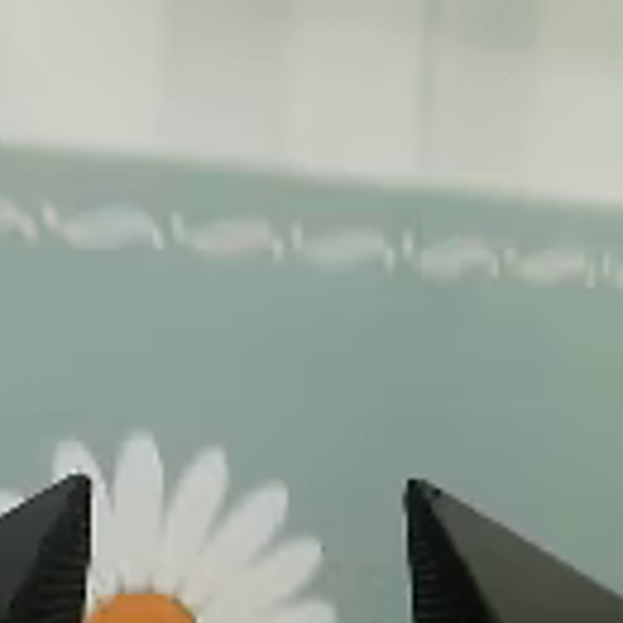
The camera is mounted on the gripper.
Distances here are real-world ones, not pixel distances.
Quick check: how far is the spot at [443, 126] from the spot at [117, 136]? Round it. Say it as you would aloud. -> ten centimetres
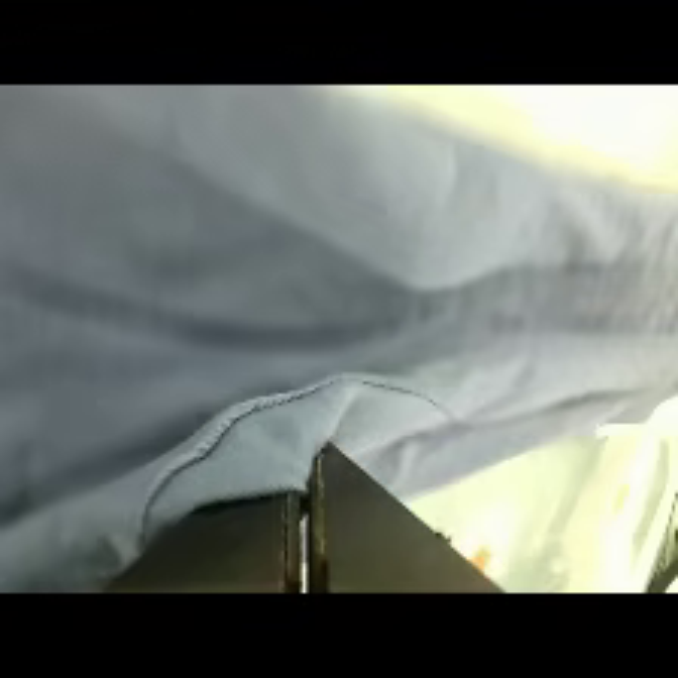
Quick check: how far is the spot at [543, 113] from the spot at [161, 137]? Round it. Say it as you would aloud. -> twenty-three centimetres
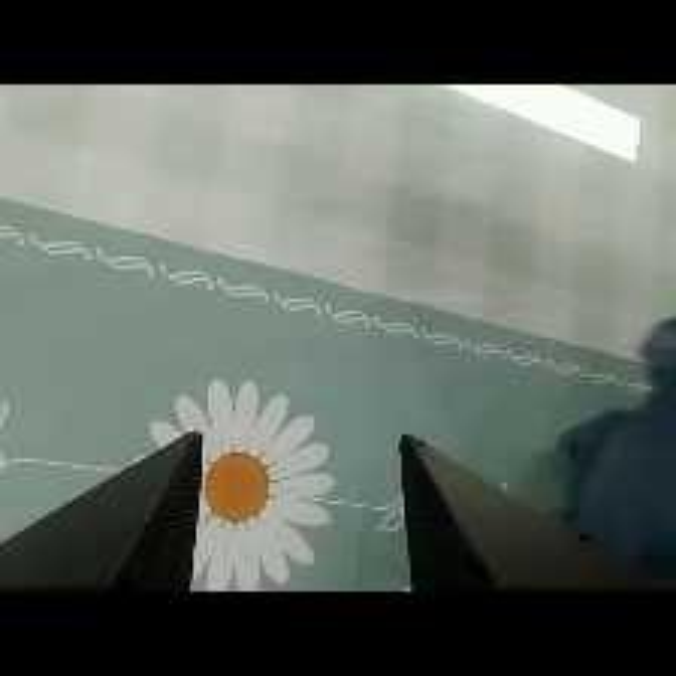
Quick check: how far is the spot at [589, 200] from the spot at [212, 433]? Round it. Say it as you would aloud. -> thirty-four centimetres
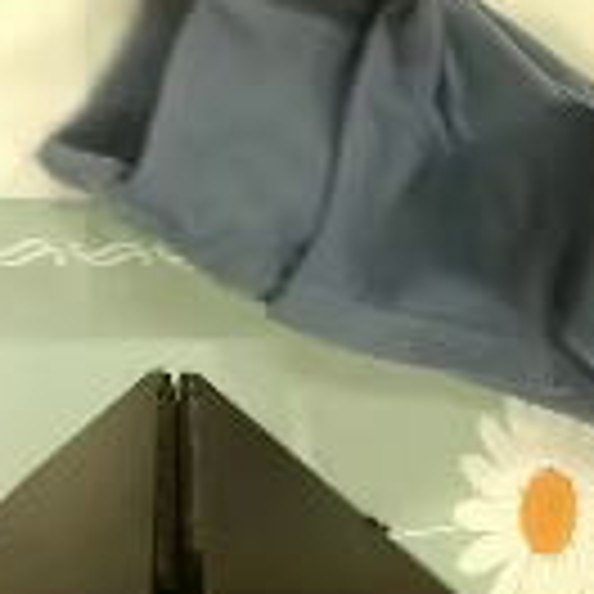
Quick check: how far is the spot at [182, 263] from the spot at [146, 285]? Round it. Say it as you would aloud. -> two centimetres
